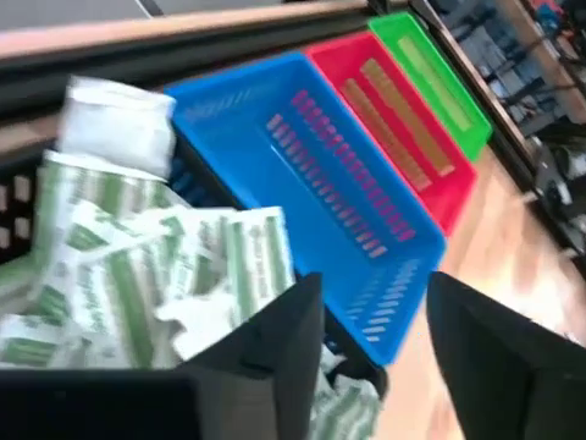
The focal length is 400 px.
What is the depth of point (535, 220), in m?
0.565
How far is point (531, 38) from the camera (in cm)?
151.1
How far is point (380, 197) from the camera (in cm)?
25.8
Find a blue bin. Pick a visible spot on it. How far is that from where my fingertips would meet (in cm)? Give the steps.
Where the fingertips would meet: at (378, 293), depth ≈ 11.0 cm
Blue bin: at (278, 138), depth ≈ 26.5 cm
Forward = object depth - fingertip depth = 26.5 - 11.0 = 15.5 cm
Right of the fingertips ≈ -5.2 cm
Down from the fingertips ≈ -7.6 cm
Distance = √(forward² + right² + down²) = √(15.5² + (-5.2)² + (-7.6)²) = 18.0 cm
